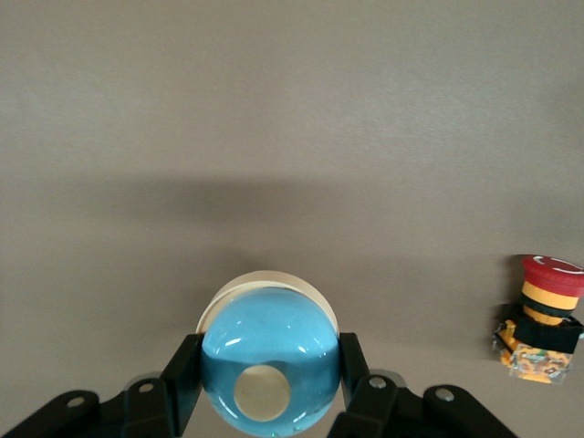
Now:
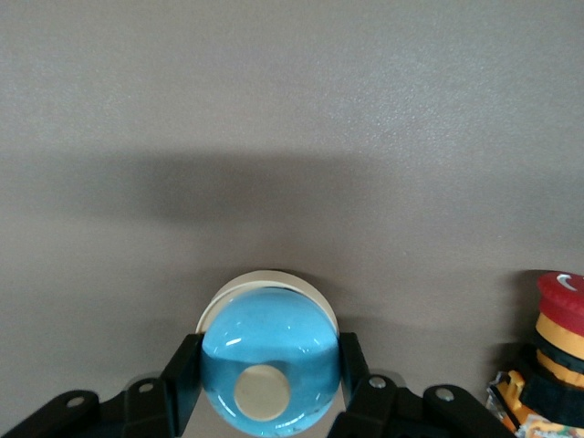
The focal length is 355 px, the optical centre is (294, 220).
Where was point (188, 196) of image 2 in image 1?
[293, 210]
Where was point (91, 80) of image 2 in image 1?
[232, 137]
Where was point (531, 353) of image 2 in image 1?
[520, 308]
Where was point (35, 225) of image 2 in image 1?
[187, 231]
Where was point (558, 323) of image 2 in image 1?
[534, 284]
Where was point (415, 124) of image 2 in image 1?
[441, 163]
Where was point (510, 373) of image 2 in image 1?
[506, 322]
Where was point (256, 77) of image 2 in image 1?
[341, 135]
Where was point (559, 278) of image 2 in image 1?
[535, 258]
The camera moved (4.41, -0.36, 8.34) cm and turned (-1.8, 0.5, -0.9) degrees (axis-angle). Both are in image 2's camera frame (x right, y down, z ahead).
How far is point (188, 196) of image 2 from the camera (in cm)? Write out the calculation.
In image 1: (293, 210)
Lens distortion: small
Corrected for the turn = (293, 210) rotated by (1.8, -0.5, 0.9) degrees = (290, 199)
Parallax in x = 290 - 188 = 102 px
Pixels from centre = 290 - 294 = -4 px
Depth = (focal length * move right - pixels from centre * move ahead) / parallax = (355 * 4.41 - (-4) * 8.34) / 102 = (1565.55 - (-33.36)) / 102 = 1598.91 / 102 = 15.7 cm
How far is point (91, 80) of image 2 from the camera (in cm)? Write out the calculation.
In image 1: (232, 137)
Lens distortion: small
Corrected for the turn = (232, 137) rotated by (1.8, -0.5, 0.9) degrees = (230, 124)
Parallax in x = 230 - 91 = 139 px
Pixels from centre = 230 - 294 = -64 px
Depth = (focal length * move right - pixels from centre * move ahead) / parallax = (355 * 4.41 - (-64) * 8.34) / 139 = (1565.55 - (-533.76)) / 139 = 2099.31 / 139 = 15.1 cm
